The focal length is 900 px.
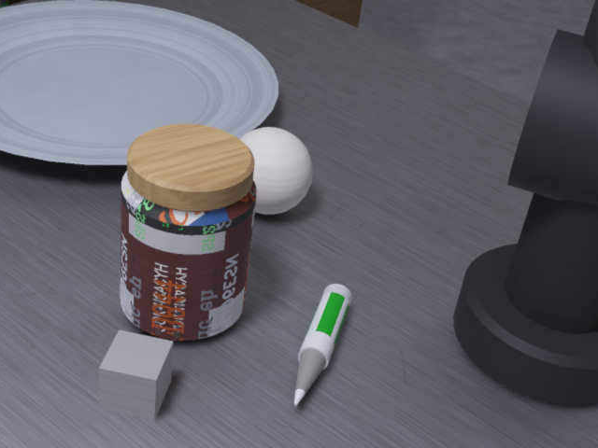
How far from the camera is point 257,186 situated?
0.566 meters

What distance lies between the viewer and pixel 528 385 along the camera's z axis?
0.480 m

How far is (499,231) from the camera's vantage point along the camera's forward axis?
0.618 metres

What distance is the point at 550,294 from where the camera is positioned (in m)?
0.474

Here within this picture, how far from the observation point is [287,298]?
0.533 meters

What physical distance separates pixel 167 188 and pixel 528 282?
0.650 ft

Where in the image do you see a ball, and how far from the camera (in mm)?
[278, 169], 564 mm

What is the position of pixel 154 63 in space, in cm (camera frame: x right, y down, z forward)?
(-11.9, -13.2, 74.9)

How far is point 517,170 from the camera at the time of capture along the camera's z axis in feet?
1.433

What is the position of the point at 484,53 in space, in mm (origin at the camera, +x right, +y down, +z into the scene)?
(555, -511, 2691)

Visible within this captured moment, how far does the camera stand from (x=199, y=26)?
78.3 centimetres

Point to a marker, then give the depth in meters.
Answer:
[321,337], 0.484 meters

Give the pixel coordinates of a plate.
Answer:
(94,78)

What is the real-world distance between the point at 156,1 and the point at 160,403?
51.5 centimetres

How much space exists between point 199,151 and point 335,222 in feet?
0.540

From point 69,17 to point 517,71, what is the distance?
2038mm

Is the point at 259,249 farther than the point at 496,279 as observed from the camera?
Yes

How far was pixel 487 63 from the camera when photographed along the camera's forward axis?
263.8 cm

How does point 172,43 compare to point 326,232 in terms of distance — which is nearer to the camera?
point 326,232

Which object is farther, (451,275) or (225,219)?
(451,275)

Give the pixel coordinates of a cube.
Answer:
(135, 374)
